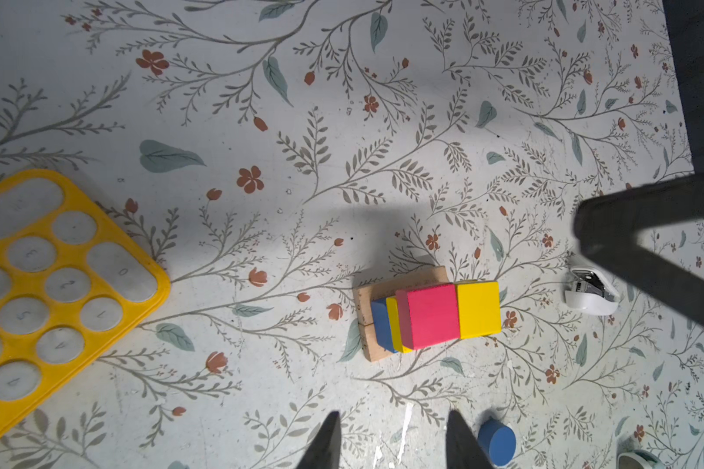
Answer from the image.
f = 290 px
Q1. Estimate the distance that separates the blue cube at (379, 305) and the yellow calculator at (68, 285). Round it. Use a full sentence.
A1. The segment joining the blue cube at (379, 305) and the yellow calculator at (68, 285) has a length of 16 centimetres.

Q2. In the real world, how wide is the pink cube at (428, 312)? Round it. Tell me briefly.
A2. The pink cube at (428, 312) is approximately 3 centimetres in width.

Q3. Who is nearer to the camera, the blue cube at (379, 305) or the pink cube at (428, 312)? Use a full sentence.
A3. Out of the blue cube at (379, 305) and the pink cube at (428, 312), closest to the camera is the pink cube.

